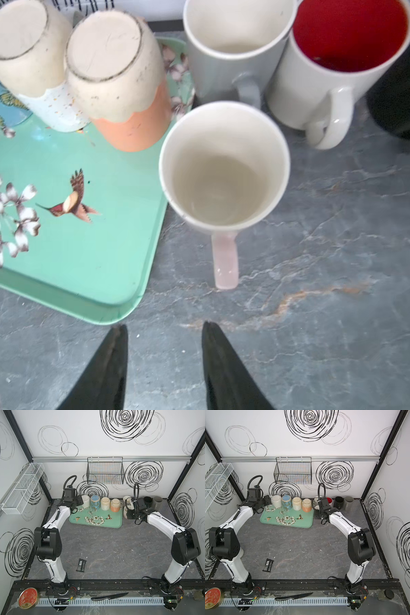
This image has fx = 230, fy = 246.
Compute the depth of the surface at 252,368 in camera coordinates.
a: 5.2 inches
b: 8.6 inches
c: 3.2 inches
b
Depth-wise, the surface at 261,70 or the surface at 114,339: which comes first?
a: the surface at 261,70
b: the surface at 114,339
b
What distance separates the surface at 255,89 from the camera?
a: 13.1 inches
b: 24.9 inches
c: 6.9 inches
c
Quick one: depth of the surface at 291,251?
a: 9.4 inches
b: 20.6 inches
a
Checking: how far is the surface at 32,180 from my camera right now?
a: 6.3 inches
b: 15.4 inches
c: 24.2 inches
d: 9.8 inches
d
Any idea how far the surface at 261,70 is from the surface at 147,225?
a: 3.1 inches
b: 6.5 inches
b
